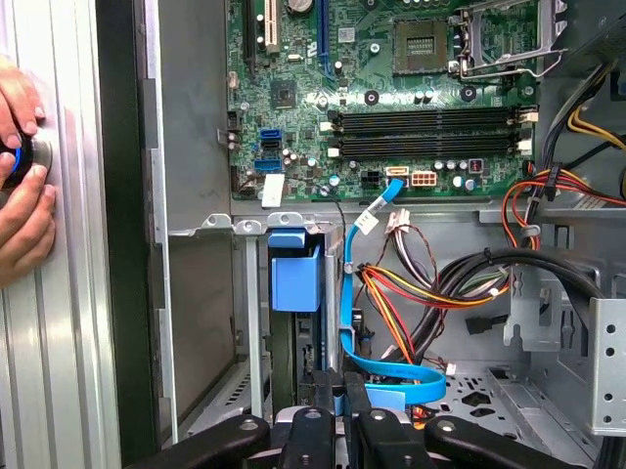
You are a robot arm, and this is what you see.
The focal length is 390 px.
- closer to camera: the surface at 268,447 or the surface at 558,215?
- Looks like the surface at 268,447.
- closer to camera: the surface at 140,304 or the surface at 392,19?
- Looks like the surface at 140,304.
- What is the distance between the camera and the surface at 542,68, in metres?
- I'd say 0.278 metres.
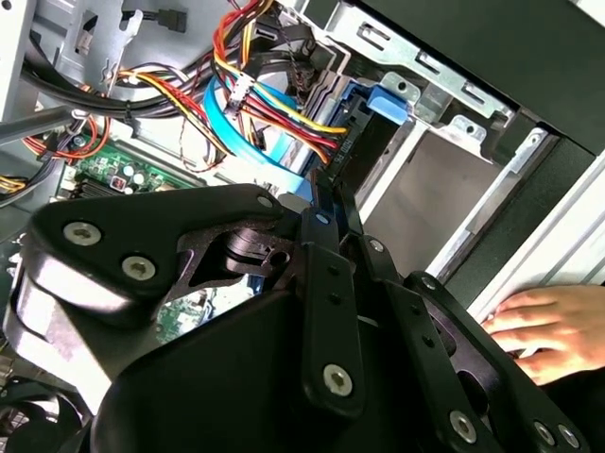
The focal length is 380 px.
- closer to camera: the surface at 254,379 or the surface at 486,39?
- Looks like the surface at 254,379.
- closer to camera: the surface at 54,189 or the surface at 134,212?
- Looks like the surface at 134,212.
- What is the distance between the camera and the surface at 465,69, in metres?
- I'd say 0.135 metres.
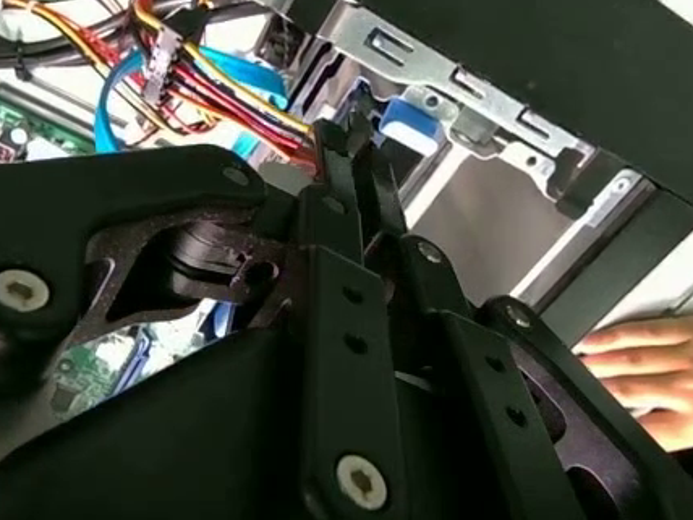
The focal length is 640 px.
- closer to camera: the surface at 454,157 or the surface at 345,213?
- Looks like the surface at 345,213.
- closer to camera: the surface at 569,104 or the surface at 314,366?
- Looks like the surface at 314,366.
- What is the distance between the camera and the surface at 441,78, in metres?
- I'd say 0.160 metres.
